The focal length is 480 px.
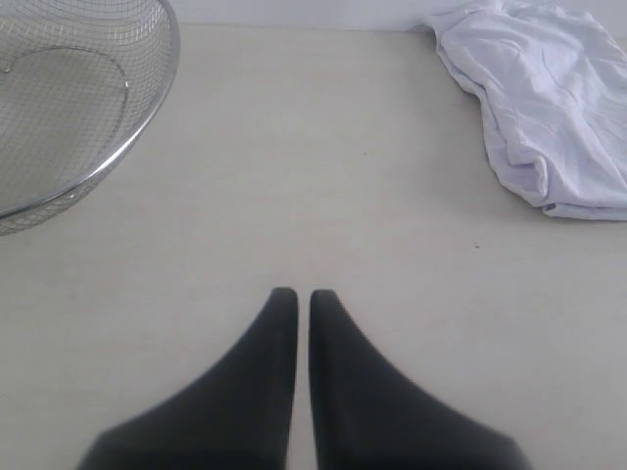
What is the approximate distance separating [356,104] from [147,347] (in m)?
0.313

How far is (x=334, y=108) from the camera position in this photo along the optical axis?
483 millimetres

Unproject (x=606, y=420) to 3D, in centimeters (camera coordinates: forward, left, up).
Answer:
(31.0, -18.8, -13.2)

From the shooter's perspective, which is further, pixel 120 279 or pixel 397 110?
pixel 397 110

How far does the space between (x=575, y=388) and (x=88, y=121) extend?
42.0cm

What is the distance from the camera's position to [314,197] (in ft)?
1.305

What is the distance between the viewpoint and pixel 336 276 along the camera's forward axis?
1.145ft

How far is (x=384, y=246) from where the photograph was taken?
37.5cm

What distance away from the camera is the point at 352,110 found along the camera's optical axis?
487mm

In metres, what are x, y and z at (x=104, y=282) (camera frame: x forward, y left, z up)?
(0.317, 0.135, -0.045)

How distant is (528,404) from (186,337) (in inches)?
8.64

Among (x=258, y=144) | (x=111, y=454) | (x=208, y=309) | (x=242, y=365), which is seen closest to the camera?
(x=111, y=454)

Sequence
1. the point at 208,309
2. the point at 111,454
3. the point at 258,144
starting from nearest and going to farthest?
the point at 111,454, the point at 208,309, the point at 258,144

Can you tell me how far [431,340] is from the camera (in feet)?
1.074

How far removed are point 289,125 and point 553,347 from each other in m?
0.283

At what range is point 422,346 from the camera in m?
0.323

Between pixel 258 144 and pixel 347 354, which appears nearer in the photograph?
pixel 347 354

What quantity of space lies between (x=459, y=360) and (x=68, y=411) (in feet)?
0.777

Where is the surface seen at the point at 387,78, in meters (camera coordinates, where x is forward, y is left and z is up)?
(0.533, -0.084, 0.149)

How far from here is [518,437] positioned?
294mm

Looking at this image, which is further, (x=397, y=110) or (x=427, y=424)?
(x=397, y=110)

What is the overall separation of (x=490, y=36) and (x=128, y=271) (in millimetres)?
466

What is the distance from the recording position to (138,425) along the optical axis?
0.212 feet
